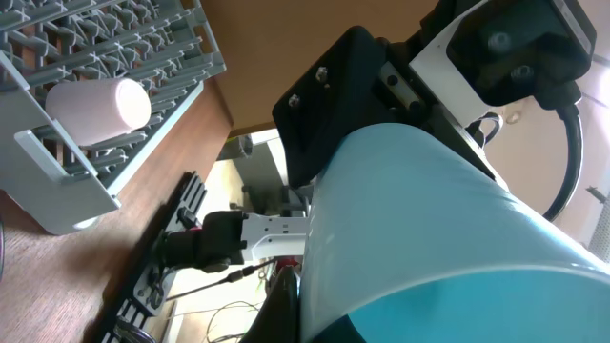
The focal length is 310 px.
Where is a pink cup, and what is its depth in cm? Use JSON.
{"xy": [100, 105], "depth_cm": 33.1}
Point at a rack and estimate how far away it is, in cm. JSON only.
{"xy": [57, 206], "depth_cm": 33.4}
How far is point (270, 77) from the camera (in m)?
0.873
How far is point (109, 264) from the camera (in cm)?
43.2
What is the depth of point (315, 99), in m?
0.156
